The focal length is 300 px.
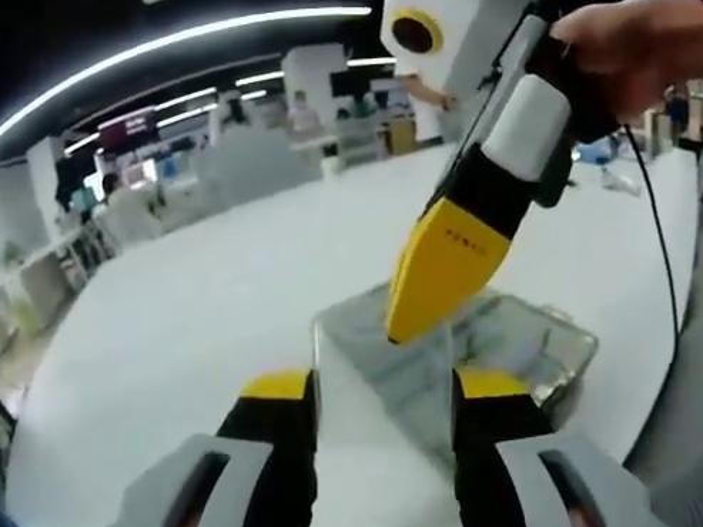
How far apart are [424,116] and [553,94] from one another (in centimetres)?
166.6

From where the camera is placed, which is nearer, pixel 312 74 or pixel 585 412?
pixel 585 412

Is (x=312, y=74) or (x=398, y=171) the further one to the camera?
(x=312, y=74)

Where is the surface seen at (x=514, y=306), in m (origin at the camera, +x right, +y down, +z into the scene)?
(0.161, 0.046, 0.271)

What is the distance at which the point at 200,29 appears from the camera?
253.6cm

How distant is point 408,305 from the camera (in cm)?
9.8

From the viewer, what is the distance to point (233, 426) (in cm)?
7.2

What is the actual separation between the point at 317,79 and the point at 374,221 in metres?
4.649

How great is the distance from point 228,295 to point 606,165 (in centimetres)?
114.8

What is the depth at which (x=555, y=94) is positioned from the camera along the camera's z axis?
7.0 cm

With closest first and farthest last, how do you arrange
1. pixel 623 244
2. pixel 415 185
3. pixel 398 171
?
1. pixel 623 244
2. pixel 415 185
3. pixel 398 171

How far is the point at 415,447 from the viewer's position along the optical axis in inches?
8.35

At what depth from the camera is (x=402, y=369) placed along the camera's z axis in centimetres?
25.0

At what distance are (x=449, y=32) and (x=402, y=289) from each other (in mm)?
117

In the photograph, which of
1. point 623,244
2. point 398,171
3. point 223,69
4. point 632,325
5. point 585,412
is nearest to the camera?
point 585,412

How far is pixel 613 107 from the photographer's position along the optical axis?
0.099 metres

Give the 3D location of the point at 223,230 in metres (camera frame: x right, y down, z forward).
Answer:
(-0.390, -0.095, 0.859)

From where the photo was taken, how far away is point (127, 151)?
2210 mm

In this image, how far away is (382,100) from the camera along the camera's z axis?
13.116 ft

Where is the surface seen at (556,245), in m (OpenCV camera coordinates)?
(0.328, -0.023, 0.407)

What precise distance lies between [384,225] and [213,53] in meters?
4.886

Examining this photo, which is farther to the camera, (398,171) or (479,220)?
(398,171)

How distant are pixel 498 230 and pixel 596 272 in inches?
14.94
